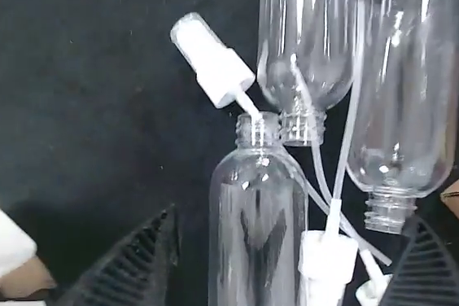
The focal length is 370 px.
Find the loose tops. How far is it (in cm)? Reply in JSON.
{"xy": [214, 60], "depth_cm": 17.2}
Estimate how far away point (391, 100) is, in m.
0.159
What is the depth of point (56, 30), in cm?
19.5
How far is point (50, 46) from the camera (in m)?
0.194
